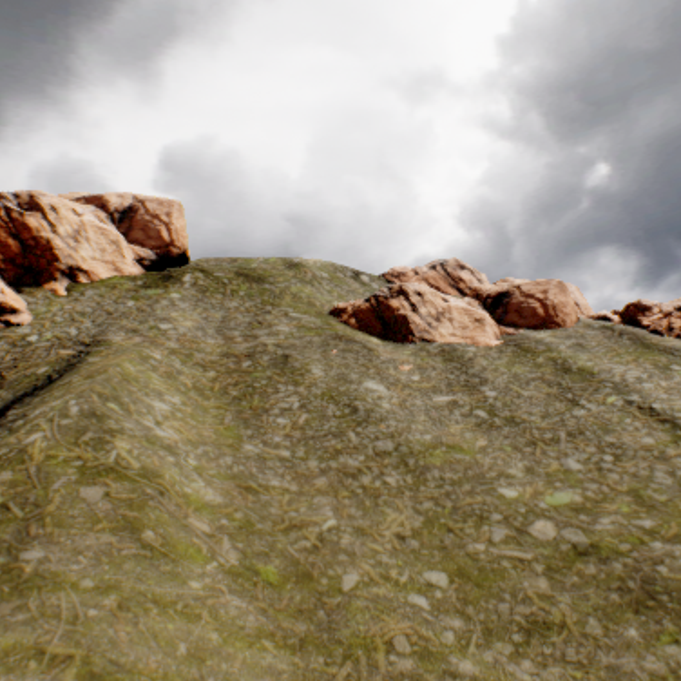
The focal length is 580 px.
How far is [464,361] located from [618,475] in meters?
19.9

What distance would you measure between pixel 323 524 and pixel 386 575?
171 inches

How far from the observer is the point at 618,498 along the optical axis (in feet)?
92.2

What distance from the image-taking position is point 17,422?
106ft

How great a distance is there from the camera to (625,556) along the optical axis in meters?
24.2

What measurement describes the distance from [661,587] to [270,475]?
61.4ft

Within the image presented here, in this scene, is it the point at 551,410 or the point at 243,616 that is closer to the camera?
the point at 243,616

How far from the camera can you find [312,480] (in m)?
32.0

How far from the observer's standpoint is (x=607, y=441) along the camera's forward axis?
3331cm

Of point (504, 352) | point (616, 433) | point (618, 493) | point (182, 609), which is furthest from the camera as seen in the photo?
point (504, 352)

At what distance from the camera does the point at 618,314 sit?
66164mm

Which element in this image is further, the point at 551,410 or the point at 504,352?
the point at 504,352

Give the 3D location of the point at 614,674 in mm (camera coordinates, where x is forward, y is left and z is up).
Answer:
(19480, -9013, -10701)

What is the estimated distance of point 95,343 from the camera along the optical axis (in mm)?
50080

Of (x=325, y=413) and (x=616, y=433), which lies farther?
(x=325, y=413)

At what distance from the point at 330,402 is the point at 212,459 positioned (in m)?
9.69

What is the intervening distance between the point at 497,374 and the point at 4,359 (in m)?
38.1

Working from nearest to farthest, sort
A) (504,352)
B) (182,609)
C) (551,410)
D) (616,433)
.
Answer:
(182,609), (616,433), (551,410), (504,352)

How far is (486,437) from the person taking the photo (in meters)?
35.9

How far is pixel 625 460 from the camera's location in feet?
102

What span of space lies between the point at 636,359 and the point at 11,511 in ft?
135

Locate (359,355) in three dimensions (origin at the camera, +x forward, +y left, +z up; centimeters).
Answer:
(4942, -191, -112)

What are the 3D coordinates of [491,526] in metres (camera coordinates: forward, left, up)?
(27.53, -7.15, -8.42)
